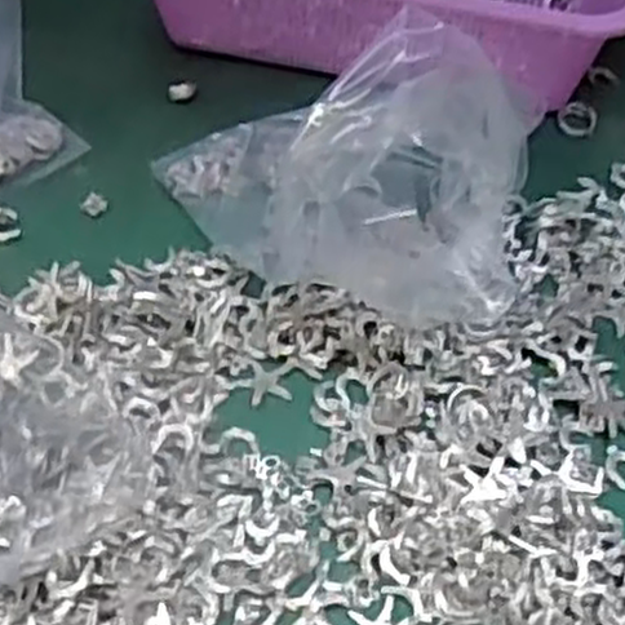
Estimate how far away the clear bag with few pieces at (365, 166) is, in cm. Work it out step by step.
Opposite edges: (153, 166), (528, 166)
Physical size ≈ 18.4 cm
Size in the image = 528 − 153 = 375 px
Focal length ≈ 1030 px
Depth = focal length × physical size / size in the image = 1030 × 18.4 / 375 = 50.5 cm
